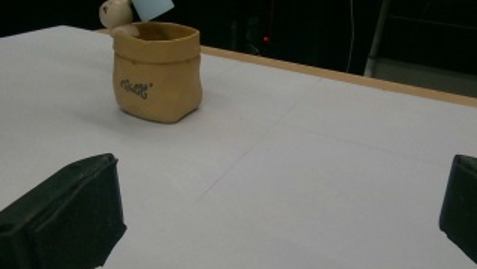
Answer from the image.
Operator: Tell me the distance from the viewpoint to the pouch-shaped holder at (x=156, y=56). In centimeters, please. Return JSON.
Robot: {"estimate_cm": 27.2}
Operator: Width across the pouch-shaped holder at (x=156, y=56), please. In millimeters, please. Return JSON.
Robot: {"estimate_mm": 76}
